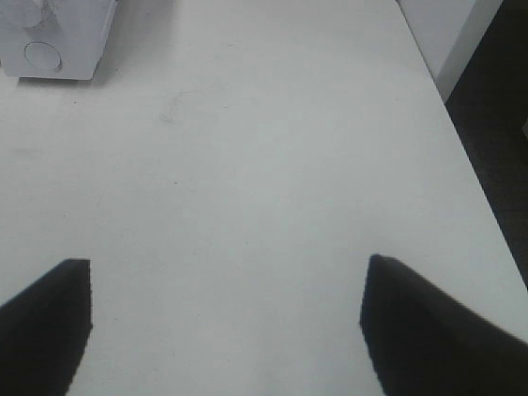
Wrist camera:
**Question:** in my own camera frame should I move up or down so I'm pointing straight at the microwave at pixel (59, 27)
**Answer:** up

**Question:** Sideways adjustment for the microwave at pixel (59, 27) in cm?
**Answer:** 15.6 centimeters to the left

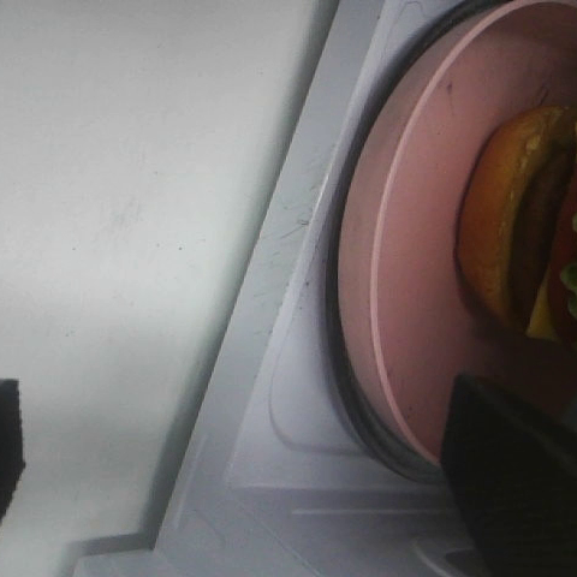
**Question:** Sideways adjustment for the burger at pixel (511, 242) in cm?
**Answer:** 11.4 centimeters to the right

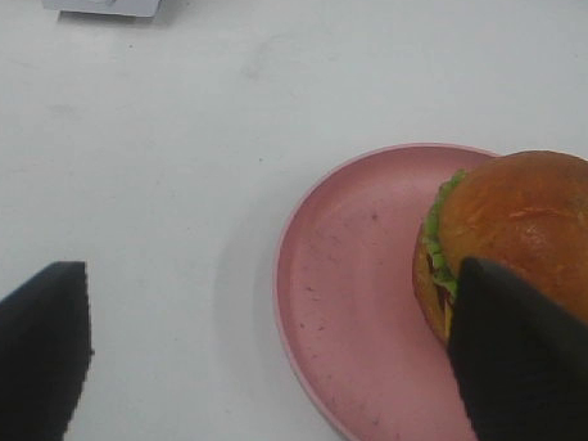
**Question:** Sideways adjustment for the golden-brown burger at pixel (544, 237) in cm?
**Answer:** 13.2 centimeters to the right

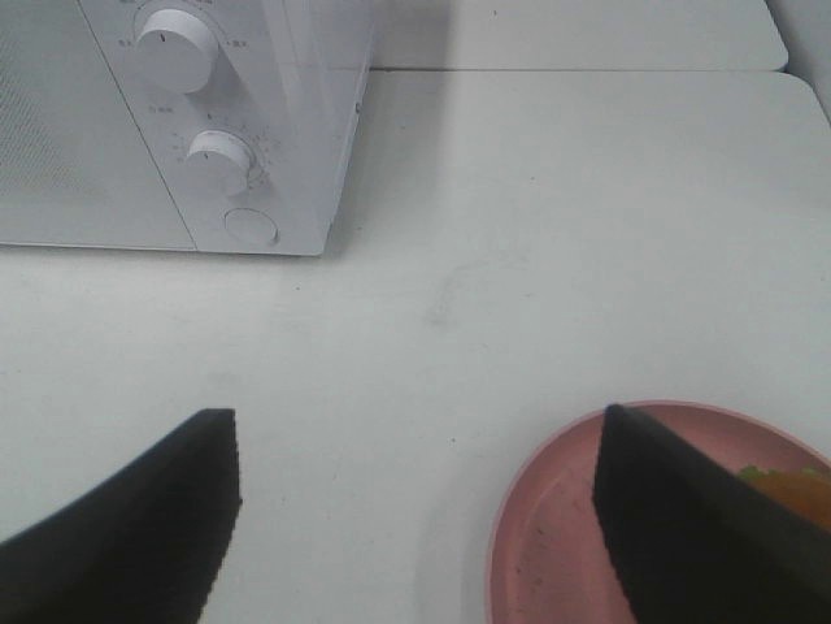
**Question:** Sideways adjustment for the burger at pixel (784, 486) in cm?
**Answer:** 16.1 centimeters to the right

